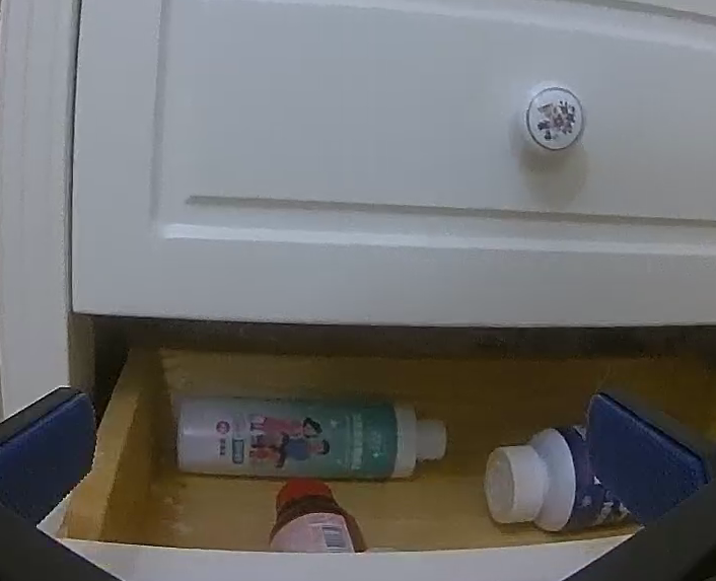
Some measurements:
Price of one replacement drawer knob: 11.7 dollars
Let me know the depth of the spot at (x=630, y=348).
approximately 49.5 cm

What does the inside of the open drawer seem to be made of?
Light-coloured wood

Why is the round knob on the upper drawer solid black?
It isn't solid black; the knob is white with a small decorative pattern on it.

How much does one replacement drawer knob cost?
One replacement drawer knob costs 11.7 dollars.

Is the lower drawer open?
Yes, the lower drawer is pulled open.

